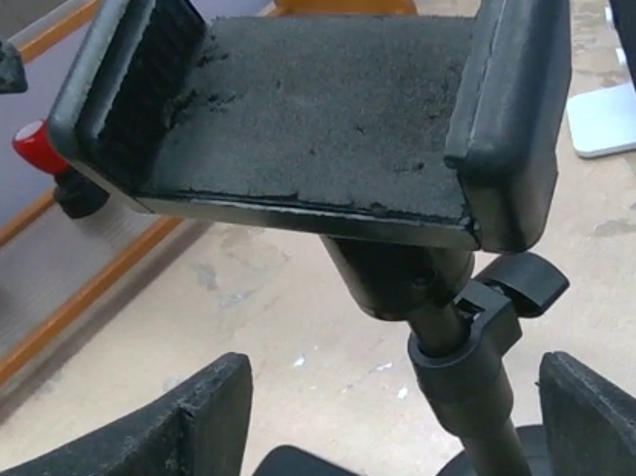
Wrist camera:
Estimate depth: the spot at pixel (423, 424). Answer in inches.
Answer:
The camera is 12.4in from the spot at pixel (423, 424).
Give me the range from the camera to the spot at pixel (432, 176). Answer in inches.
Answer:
I'd estimate 3.6in.
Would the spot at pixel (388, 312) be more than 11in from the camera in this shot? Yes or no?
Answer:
no
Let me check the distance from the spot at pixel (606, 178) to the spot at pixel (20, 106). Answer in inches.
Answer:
Just about 20.5in.
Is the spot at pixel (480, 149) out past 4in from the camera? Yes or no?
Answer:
no
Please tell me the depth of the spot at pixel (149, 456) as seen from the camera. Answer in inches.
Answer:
It's roughly 3.6in from the lens.
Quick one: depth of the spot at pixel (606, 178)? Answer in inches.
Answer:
It's 15.3in away.
